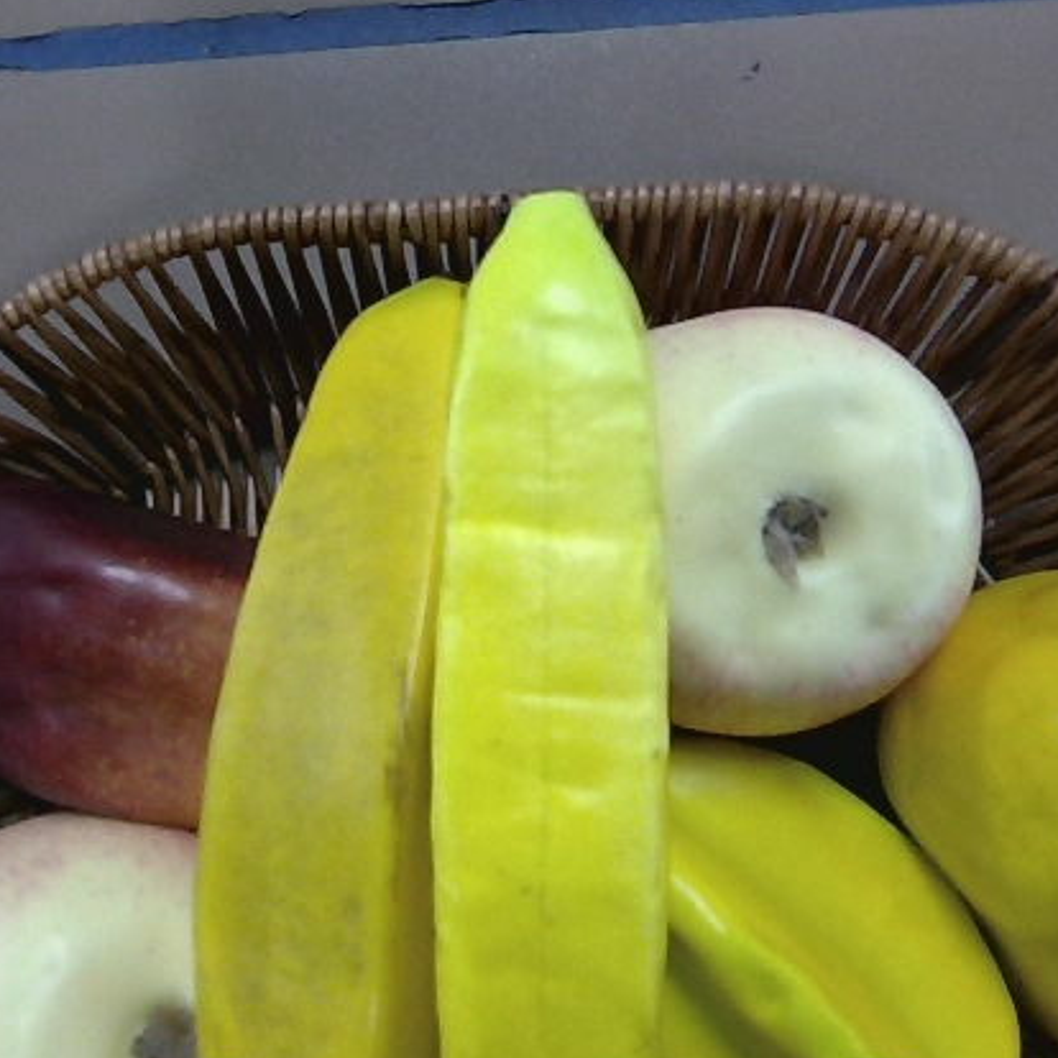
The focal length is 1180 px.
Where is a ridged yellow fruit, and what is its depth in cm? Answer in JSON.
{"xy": [550, 650], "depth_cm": 16.4}
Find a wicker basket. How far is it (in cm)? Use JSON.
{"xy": [149, 371], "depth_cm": 25.7}
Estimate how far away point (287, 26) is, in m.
0.283
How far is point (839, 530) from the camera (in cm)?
19.2
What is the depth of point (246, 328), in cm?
25.6
